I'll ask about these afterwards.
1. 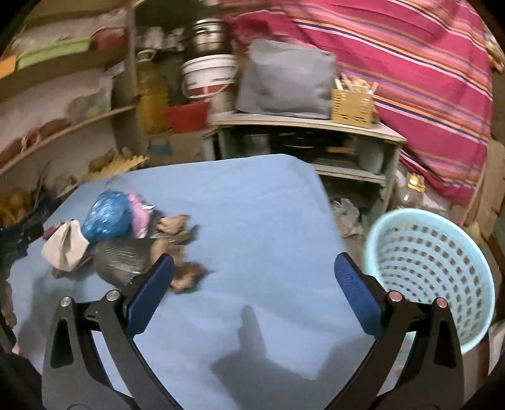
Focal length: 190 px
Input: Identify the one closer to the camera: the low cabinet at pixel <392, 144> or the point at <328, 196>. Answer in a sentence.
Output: The low cabinet at pixel <392, 144> is closer.
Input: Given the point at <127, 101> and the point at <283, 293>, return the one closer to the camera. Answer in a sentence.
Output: The point at <283, 293> is nearer the lens.
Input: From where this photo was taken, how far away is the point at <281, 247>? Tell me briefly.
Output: Looks like 24.0 centimetres.
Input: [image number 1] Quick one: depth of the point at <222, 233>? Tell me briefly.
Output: Somewhere near 27.3 centimetres.
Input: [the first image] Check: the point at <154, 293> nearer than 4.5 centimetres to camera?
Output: nope
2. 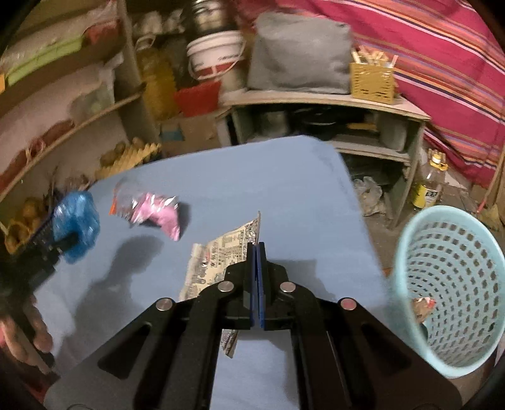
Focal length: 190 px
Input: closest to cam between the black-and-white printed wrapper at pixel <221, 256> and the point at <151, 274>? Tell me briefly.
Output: Going with the black-and-white printed wrapper at pixel <221, 256>.
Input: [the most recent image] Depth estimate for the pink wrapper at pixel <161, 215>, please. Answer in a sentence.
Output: The pink wrapper at pixel <161, 215> sits about 26.8 centimetres away.
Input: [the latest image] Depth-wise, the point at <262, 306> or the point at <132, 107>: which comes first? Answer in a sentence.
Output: The point at <262, 306> is in front.
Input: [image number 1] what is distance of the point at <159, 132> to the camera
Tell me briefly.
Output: Depth: 90.7 centimetres.
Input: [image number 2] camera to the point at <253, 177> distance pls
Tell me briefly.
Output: 35.9 centimetres or so.
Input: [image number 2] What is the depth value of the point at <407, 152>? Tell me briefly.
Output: Around 57.1 centimetres.
